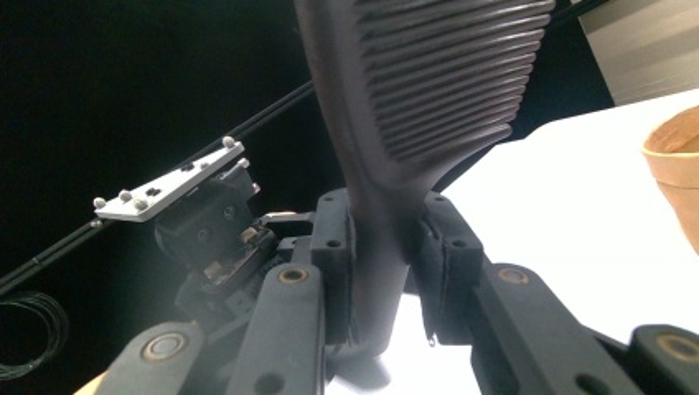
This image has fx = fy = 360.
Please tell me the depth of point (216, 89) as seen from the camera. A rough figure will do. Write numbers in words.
forty-six inches
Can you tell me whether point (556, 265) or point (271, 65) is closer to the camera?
point (556, 265)
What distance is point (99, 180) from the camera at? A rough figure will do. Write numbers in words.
forty-one inches
